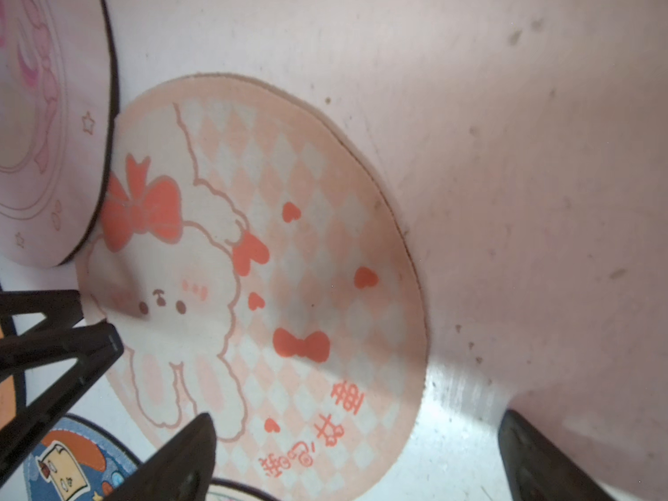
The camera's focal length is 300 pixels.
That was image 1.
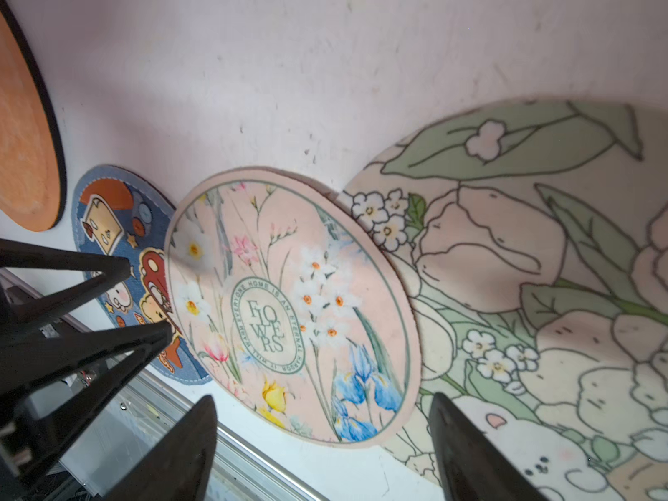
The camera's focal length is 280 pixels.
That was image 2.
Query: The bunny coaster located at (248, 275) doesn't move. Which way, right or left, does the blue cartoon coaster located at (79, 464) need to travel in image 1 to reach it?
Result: right
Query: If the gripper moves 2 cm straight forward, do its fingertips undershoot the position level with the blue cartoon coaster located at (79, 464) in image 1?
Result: yes
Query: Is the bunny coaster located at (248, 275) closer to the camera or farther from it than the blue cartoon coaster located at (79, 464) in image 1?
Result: closer
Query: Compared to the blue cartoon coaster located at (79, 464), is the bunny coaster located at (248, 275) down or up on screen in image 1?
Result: up
